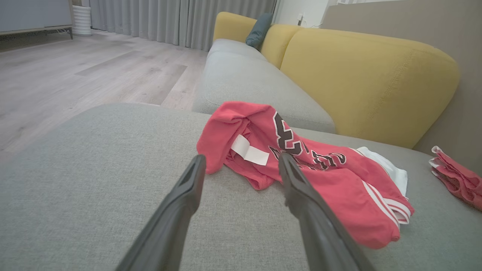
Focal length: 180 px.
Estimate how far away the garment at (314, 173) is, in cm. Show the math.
Physical size: about 31.7 cm
Endpoints: (206, 124), (409, 217)
Size in the image = sqrt((409 - 206)^2 + (217 - 124)^2) = 223 px
Depth = focal length * physical size / size in the image = 180 * 31.7 / 223 = 25.6 cm
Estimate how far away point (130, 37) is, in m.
3.110
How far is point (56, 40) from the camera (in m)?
2.058
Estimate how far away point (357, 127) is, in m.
0.697
